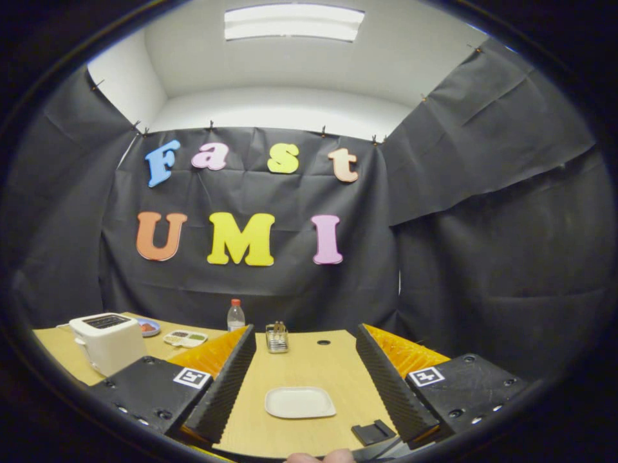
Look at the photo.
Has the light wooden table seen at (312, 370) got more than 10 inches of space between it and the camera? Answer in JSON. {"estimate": true}
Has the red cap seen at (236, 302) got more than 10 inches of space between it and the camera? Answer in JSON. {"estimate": true}
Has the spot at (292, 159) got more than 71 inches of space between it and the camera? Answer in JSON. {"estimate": false}
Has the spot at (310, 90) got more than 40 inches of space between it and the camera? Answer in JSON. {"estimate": true}
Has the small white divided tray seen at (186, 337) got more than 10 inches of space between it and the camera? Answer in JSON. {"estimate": true}
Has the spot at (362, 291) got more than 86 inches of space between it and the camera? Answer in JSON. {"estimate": false}
